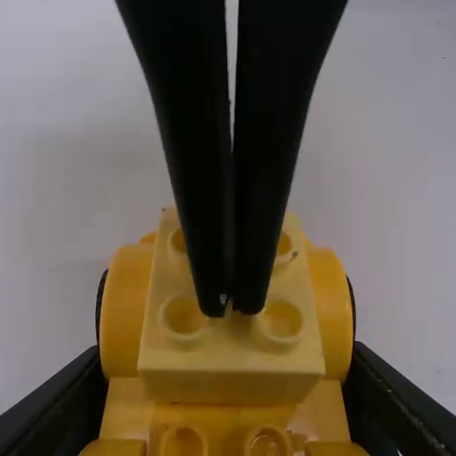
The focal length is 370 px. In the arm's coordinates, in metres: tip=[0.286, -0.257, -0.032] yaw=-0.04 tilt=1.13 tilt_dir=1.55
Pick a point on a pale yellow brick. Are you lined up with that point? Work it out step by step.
Pale yellow brick: at (229, 357)
Going straight down, the gripper lands at: (225, 366)
Offset right in the picture ≈ 0.002 m
Offset up in the picture ≈ -0.011 m (measured parallel to the ground, though from here the point appears above the landing spot)
Picture right, in the arm's axes = (cos(yaw), sin(yaw)) = (cos(-0.04), sin(-0.04)) = (0.999, -0.040)
Picture up, in the arm's axes = (-sin(yaw), cos(yaw)) = (0.040, 0.999)
Move = offset right × picture right + offset up × picture up = 0.002 × (0.999, -0.040) + (-0.011) × (0.040, 0.999) = (0.002, -0.011) m
Target = tip + move = (0.286, -0.257) + (0.002, -0.011) = (0.288, -0.268) m
Distance to move = √(0.002² + (-0.011)²) = 0.011 m
Lined up (within 0.02 m)? 0.011 < 0.02, so yes
